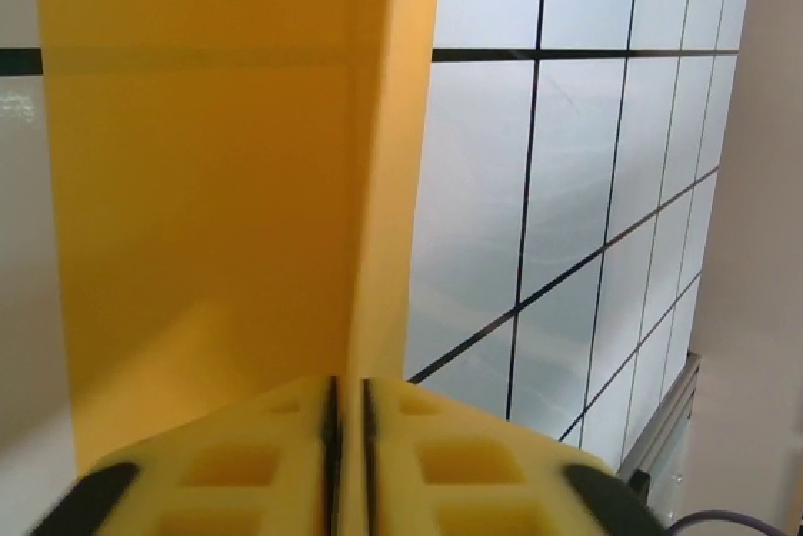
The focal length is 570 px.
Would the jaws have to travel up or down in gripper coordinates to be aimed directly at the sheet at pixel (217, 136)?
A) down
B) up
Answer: B
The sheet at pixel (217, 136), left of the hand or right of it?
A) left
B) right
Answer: A
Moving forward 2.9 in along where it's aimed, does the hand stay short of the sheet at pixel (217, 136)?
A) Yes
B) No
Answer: B
